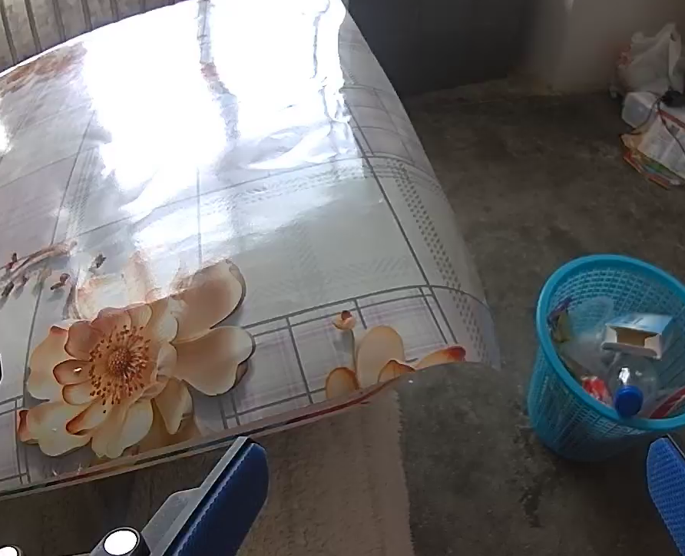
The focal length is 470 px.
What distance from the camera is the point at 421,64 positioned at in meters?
1.15

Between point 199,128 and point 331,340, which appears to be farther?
point 199,128

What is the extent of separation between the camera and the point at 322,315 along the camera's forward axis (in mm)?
164

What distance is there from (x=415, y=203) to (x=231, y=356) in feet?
0.34

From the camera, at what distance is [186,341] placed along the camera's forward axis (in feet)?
0.54

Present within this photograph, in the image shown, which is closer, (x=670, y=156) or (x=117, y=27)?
(x=117, y=27)

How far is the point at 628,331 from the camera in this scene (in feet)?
1.40

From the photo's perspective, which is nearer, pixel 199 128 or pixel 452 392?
pixel 199 128

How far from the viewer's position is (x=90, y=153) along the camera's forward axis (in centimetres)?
24.4

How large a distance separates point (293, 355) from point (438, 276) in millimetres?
65

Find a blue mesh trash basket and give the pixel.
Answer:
(627, 372)

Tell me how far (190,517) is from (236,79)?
278 millimetres

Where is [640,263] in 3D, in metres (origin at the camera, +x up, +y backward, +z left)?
(0.024, -0.502, -0.371)

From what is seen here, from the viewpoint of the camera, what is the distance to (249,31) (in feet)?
1.17

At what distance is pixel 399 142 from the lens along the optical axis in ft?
0.81

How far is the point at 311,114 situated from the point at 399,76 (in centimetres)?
100.8

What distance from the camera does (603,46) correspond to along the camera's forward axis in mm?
1132

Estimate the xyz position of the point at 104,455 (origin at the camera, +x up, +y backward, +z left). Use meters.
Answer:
(-0.059, -0.144, 0.090)
